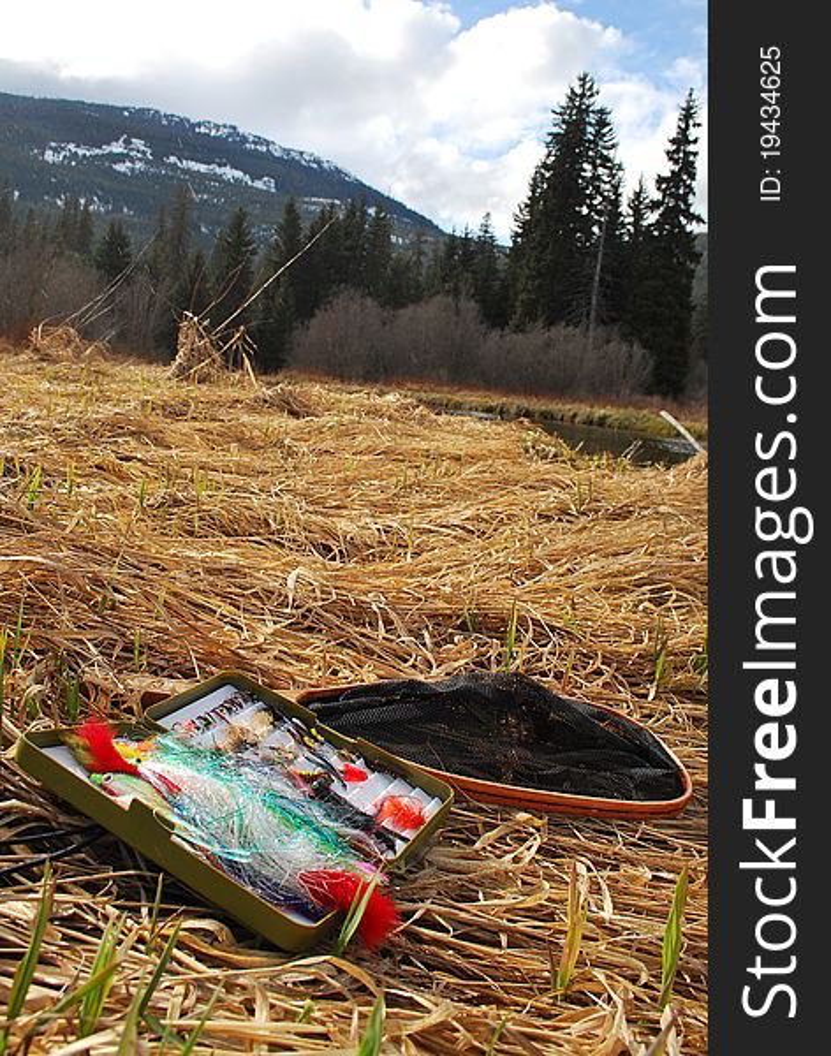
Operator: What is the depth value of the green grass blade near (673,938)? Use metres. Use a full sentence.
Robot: The camera sees the green grass blade near (673,938) at a depth of 0.770m.
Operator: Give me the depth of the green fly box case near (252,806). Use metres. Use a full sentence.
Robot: Looking through the camera, the green fly box case near (252,806) is about 0.798m away.
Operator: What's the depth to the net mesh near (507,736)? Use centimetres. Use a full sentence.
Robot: From the lens, the net mesh near (507,736) is about 88.6cm away.
